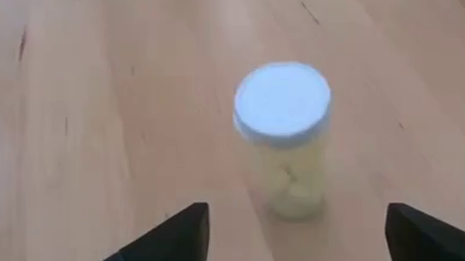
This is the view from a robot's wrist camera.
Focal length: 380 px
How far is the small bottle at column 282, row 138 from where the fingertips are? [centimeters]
It's 2.4 cm.

